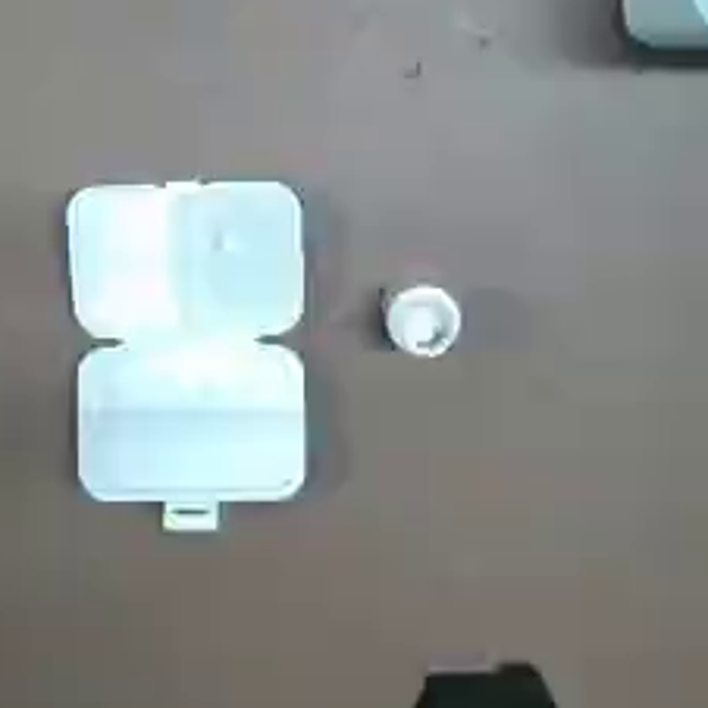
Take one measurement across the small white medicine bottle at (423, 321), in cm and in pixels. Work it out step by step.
Physical size ≈ 3.7 cm
Endpoints: (380, 321), (462, 321)
Size in pixels = 462 - 380 = 82 px
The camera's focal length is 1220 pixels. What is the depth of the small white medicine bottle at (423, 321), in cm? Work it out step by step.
Distance = focal length * physical size / size in pixels = 1220 * 3.7 / 82 = 55.0 cm
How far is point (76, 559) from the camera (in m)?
0.622
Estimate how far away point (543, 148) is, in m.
0.583
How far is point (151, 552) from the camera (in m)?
0.620
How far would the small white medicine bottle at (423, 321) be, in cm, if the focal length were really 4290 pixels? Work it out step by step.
Distance = focal length * physical size / size in pixels = 4290 * 3.7 / 82 = 193.6 cm
